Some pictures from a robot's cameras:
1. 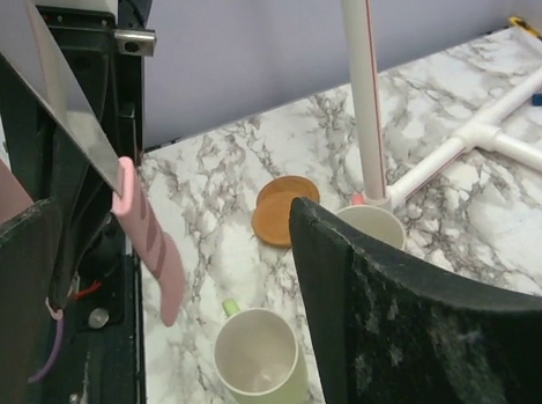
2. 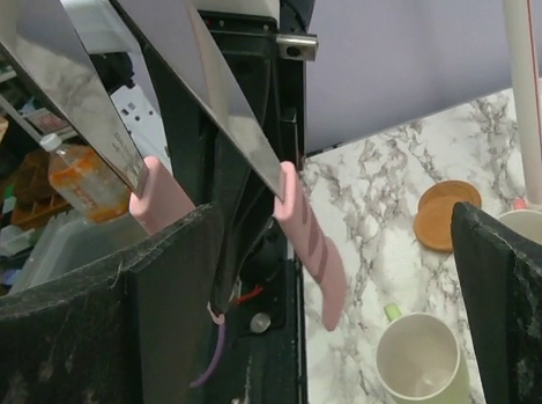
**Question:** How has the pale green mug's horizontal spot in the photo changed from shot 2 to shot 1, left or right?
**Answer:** left

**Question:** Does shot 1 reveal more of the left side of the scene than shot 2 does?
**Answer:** no

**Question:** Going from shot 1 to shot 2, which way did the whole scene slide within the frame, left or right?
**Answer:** right

